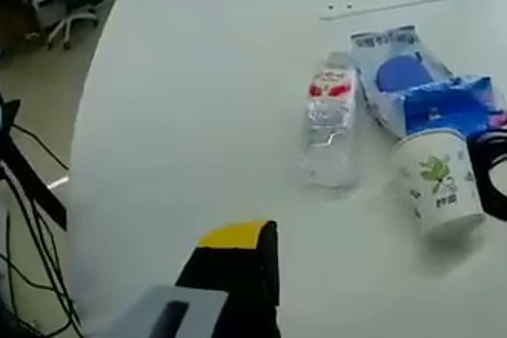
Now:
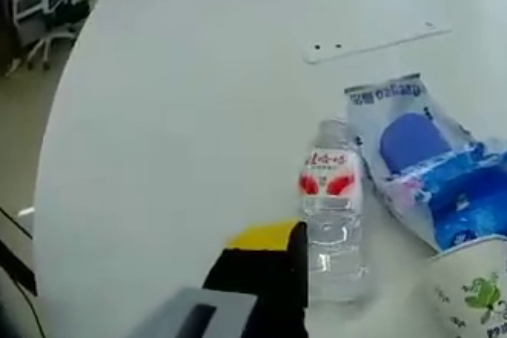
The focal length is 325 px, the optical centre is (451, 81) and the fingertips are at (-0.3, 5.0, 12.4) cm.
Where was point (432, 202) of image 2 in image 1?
[406, 104]
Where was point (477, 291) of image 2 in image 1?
[431, 167]
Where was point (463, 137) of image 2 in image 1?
[445, 75]
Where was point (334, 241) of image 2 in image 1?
[328, 135]
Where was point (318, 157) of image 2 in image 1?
[325, 73]
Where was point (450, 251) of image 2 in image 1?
[412, 136]
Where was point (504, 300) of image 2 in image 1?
[452, 177]
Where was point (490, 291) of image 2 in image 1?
[442, 168]
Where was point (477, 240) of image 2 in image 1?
[435, 130]
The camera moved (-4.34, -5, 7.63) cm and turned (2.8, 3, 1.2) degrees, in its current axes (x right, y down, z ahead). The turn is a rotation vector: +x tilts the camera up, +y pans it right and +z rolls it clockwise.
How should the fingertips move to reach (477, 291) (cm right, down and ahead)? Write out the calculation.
Match in image 1: (431, 167)
Lens distortion: too large to triangulate
Depth by eye ≈ 17.2 cm
Right of the camera ≈ 1.6 cm
Down from the camera ≈ 13.2 cm
From the fingertips = (right, down, depth) - fingertips = (1.6, 13.2, 17.2) - (-0.3, 5.0, 12.4) = (1.9, 8.2, 4.8) cm
Between the fingers? no
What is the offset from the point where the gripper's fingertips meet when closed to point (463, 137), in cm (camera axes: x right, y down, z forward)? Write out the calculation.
Match in image 1: (445, 75)
Lens distortion: small
Corrected for the turn = (445, 75) rotated by (-2.8, -3, -1.2) degrees = (428, 91)
Parallax in y = 91 - 137 = -46 px
Pixels from centre = 91 - 81 = 10 px
Depth = (focal length · move down - pixels from centre · move ahead) / parallax = (325 · (-5) - 10 · 7.63) / (-46) = (-1625 - 76.3) / (-46) = -1701.3 / (-46) = 37.0 cm
Right of the camera = (x - centre x) · depth / focal length = (463 - 451) · 37.0 / 325 = 1.4 cm
Down from the camera = (y - centre y) · depth / focal length = (137 - 81) · 37.0 / 325 = 6.4 cm
From the fingertips = (right, down, depth) - fingertips = (1.4, 6.4, 37.0) - (-0.3, 5.0, 12.4) = (1.7, 1.4, 24.6) cm
Between the fingers? no
